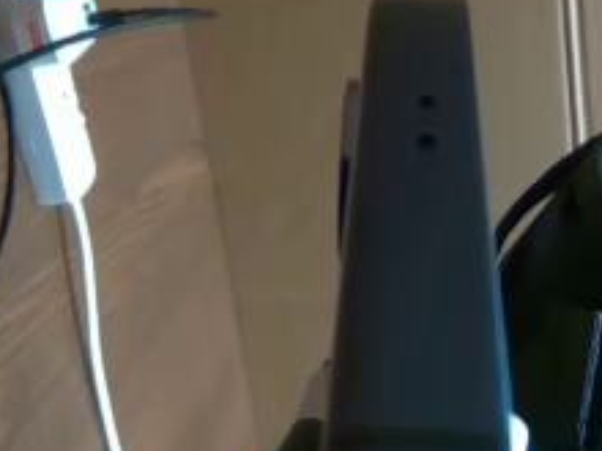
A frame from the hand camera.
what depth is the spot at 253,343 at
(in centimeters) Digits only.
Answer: 114.7
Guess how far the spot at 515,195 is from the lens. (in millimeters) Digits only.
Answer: 1045
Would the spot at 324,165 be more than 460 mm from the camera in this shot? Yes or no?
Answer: yes
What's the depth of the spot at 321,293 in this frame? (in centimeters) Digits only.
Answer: 111.7
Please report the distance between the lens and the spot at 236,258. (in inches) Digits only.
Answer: 43.8
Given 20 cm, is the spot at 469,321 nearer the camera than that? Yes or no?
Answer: yes
